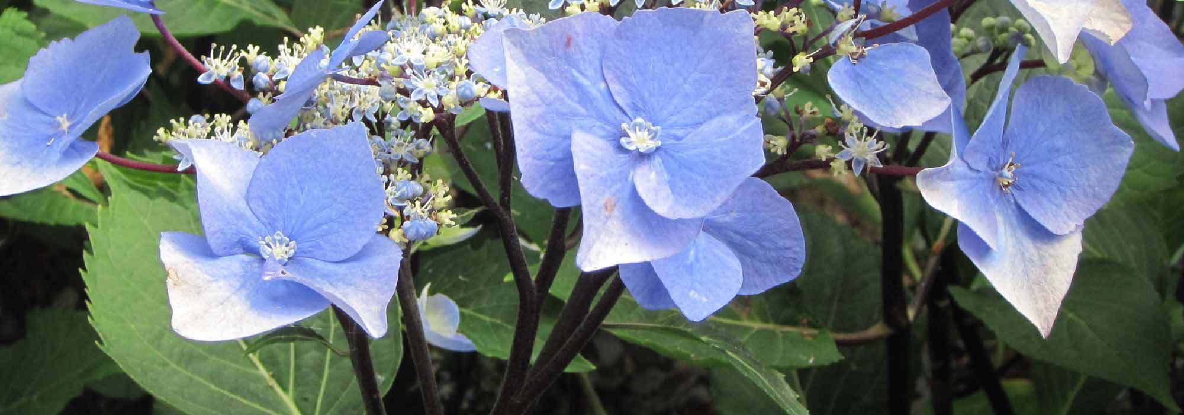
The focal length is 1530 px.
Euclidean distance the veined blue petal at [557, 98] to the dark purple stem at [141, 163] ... 3.3 inches.
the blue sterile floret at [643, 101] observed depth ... 10.4 inches.
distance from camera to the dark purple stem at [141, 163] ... 11.2 inches.
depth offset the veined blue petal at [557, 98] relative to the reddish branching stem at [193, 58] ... -1.8 inches.
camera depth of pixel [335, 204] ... 10.3 inches.
